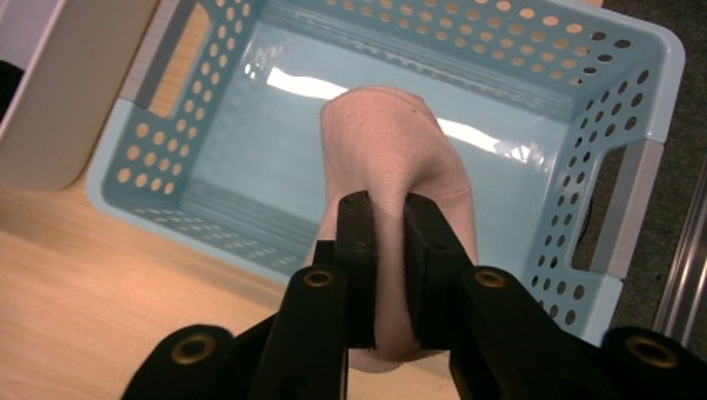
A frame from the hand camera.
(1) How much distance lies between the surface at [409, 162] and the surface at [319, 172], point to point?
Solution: about 0.182 m
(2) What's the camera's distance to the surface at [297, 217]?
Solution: about 0.282 m
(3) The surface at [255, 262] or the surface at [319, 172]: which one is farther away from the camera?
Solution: the surface at [319, 172]
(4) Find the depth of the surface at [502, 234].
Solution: about 0.276 m
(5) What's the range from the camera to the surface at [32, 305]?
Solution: about 0.284 m
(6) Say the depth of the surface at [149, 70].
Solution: about 0.214 m
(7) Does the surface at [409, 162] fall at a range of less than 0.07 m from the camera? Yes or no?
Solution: no
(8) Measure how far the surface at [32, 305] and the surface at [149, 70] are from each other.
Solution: about 0.219 m
